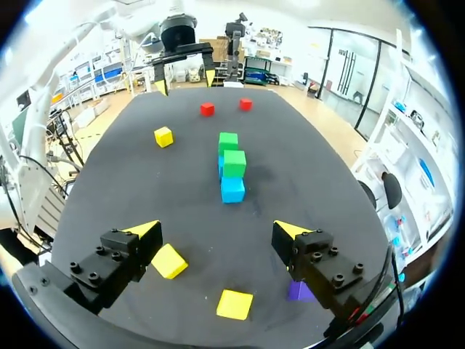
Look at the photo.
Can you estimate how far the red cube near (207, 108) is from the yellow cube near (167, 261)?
381 millimetres.
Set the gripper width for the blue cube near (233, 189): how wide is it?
34 millimetres.
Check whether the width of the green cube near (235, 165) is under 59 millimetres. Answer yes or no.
Yes.
